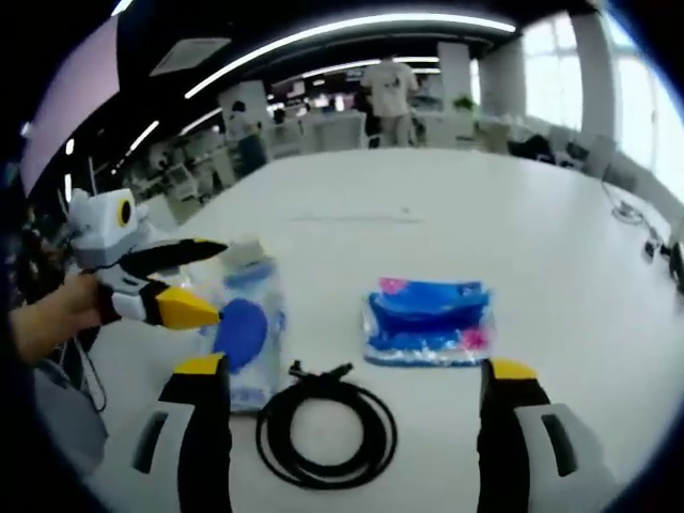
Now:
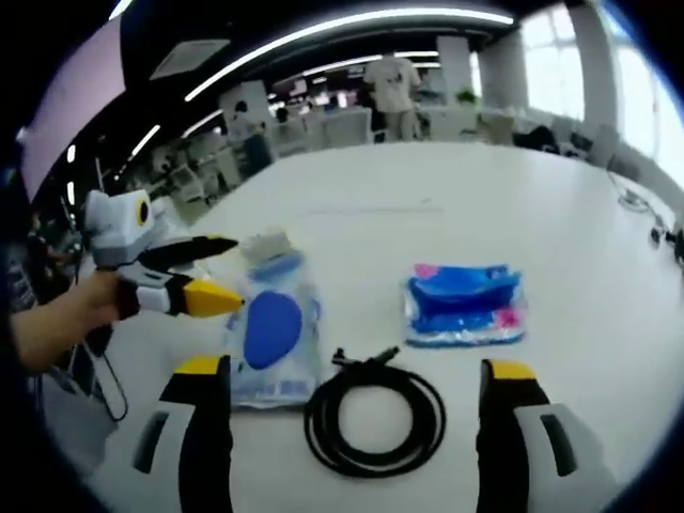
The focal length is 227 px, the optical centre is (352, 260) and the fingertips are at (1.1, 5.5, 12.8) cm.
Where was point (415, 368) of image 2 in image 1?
[368, 384]
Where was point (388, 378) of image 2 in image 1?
[340, 393]
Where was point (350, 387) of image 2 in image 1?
[305, 398]
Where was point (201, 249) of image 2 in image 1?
[186, 253]
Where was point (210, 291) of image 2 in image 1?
[183, 300]
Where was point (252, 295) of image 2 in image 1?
[225, 301]
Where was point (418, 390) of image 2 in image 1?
[369, 407]
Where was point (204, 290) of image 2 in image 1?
[178, 299]
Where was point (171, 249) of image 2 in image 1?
[155, 252]
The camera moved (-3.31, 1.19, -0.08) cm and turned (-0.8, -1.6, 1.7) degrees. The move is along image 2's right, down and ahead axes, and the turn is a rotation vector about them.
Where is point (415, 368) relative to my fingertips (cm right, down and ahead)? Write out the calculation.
In image 1: (368, 384)
Lens distortion: too large to triangulate
Depth ≈ 19.1 cm
Right of the camera ≈ 5.9 cm
Down from the camera ≈ 10.1 cm
From the fingertips = (right, down, depth) - fingertips = (5.9, 10.1, 19.1) - (1.1, 5.5, 12.8) = (4.8, 4.6, 6.3) cm
Between the fingers? no
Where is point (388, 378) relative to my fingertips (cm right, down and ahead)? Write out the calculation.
In image 1: (340, 393)
Lens distortion: too large to triangulate
Depth ≈ 17.9 cm
Right of the camera ≈ 3.2 cm
Down from the camera ≈ 10.4 cm
From the fingertips = (right, down, depth) - fingertips = (3.2, 10.4, 17.9) - (1.1, 5.5, 12.8) = (2.1, 4.9, 5.1) cm
Between the fingers? no
